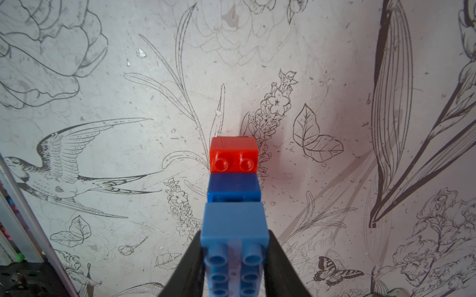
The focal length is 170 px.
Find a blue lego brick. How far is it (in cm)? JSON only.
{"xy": [230, 187], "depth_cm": 10.2}
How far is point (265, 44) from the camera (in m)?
0.133
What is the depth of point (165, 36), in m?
0.129
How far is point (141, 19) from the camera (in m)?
0.125
